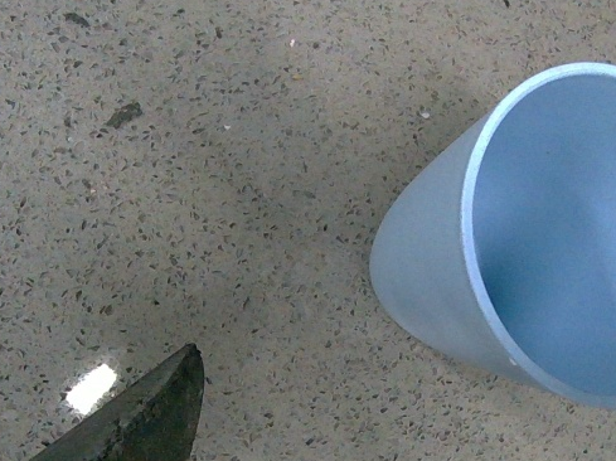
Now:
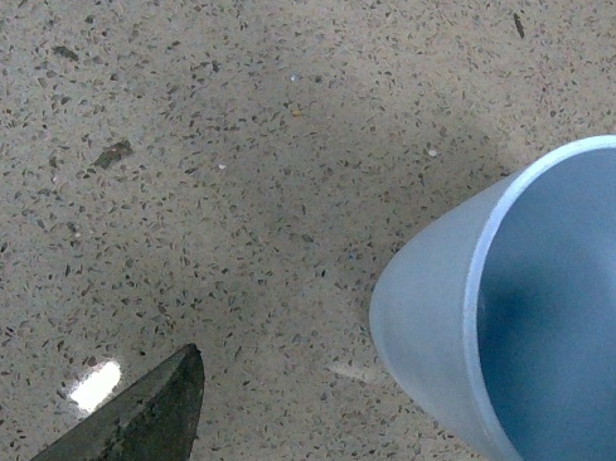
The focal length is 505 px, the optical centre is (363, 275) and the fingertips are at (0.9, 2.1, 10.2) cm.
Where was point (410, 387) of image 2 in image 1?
[415, 328]
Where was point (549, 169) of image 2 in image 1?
[525, 97]
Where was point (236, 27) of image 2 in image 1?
out of view
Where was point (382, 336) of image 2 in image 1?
[384, 284]
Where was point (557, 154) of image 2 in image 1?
[531, 82]
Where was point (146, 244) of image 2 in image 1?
[157, 200]
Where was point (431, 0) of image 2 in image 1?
out of view
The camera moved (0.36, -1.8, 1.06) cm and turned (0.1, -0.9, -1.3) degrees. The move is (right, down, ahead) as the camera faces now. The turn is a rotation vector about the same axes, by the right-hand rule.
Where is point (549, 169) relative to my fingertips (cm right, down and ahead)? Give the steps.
Match in image 1: (525, 97)
Lens distortion: small
With the camera's turn undone = (525, 97) rotated by (-0.1, 0.9, 1.3) degrees = (538, 101)
Parallax in y = 101 - 169 = -68 px
Pixels from centre = 101 - 275 = -174 px
Depth = (focal length * move down - pixels from centre * move ahead) / parallax = (505 * (-1.8) - (-174) * 1.06) / (-68) = (-909 - (-184.44)) / (-68) = -724.56 / (-68) = 10.7 cm
Right of the camera = (x - centre x) * depth / focal length = (549 - 363) * 10.7 / 505 = 3.9 cm
Down from the camera = (y - centre y) * depth / focal length = (169 - 275) * 10.7 / 505 = -2.2 cm
From the fingertips = (right, down, depth) - fingertips = (3.9, -2.2, 10.7) - (0.9, 2.1, 10.2) = (3.0, -4.3, 0.5) cm
If I closed now, would that point be between the fingertips? no
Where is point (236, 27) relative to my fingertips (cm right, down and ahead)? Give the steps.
Match in image 1: out of view, so can't triangulate
Depth ≈ 18.6 cm
Right of the camera = (x - centre x) * depth / focal length = (236 - 363) * 18.6 / 505 = -4.7 cm
Down from the camera = (y - centre y) * depth / focal length = (27 - 275) * 18.6 / 505 = -9.1 cm
From the fingertips = (right, down, depth) - fingertips = (-4.7, -9.1, 18.6) - (0.9, 2.1, 10.2) = (-5.6, -11.2, 8.4) cm
If I closed now, would that point be between the fingertips? no
